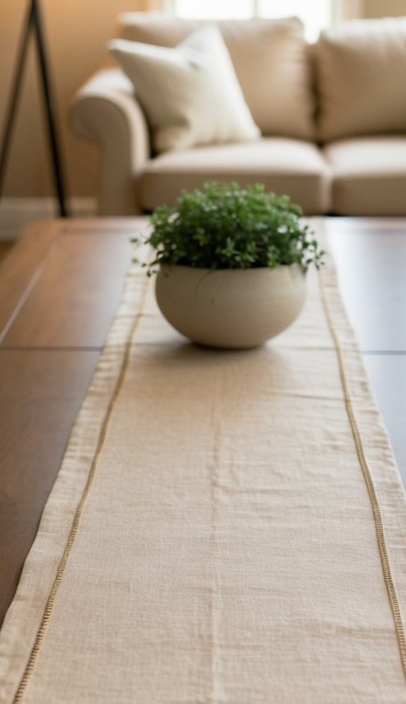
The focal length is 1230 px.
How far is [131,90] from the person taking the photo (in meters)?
4.43

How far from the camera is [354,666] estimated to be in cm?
99

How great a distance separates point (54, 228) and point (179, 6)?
3064mm

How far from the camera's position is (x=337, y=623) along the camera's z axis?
3.47ft

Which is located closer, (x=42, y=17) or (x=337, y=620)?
(x=337, y=620)

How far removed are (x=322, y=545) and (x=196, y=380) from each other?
0.50 metres

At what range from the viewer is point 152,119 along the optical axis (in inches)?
173

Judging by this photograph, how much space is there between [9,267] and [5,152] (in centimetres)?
307

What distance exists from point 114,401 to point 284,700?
0.69 meters

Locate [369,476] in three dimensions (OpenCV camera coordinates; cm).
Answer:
(18, 14, 135)

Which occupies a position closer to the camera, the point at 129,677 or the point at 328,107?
the point at 129,677

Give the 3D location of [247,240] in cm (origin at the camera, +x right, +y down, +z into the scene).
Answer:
(6, -16, 171)

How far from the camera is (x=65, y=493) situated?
1.32m

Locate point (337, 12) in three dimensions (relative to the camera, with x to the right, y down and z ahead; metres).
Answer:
(0.58, -1.47, 5.31)

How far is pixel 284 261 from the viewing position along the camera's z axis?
1721 millimetres

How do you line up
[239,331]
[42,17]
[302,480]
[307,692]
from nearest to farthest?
[307,692] → [302,480] → [239,331] → [42,17]

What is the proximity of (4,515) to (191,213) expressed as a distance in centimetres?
60

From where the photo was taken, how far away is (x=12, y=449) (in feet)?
4.73

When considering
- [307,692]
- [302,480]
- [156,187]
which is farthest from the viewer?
[156,187]

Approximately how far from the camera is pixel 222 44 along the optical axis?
458cm

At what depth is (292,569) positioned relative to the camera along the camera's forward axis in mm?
1155

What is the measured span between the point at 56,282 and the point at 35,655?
1.21 metres
